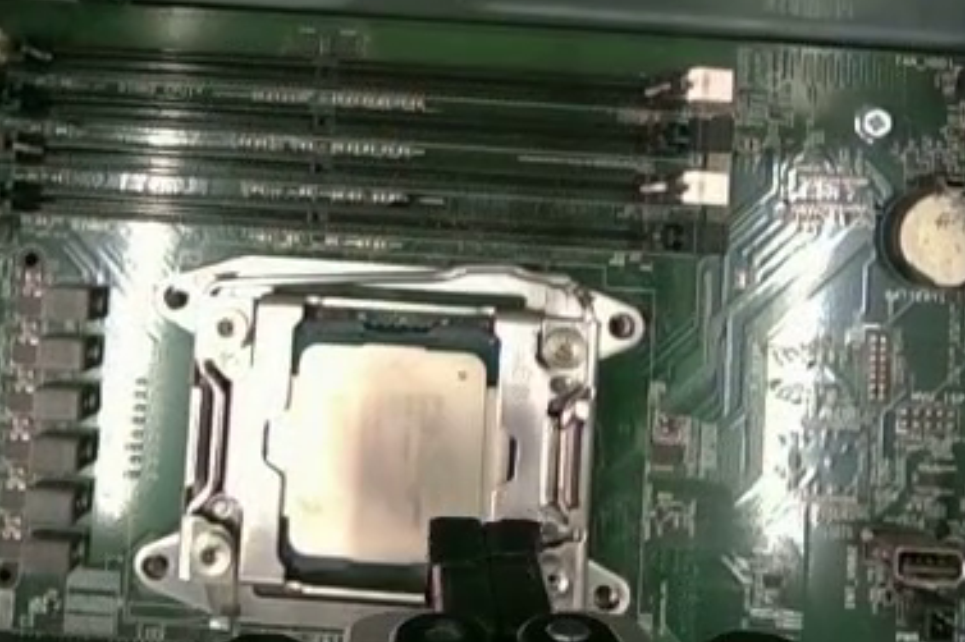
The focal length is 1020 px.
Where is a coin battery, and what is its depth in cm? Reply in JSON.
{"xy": [930, 231], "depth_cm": 20.9}
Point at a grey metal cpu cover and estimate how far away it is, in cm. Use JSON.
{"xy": [559, 321], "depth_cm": 20.9}
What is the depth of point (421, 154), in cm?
21.6
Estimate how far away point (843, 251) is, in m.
0.215
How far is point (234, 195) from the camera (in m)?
0.216
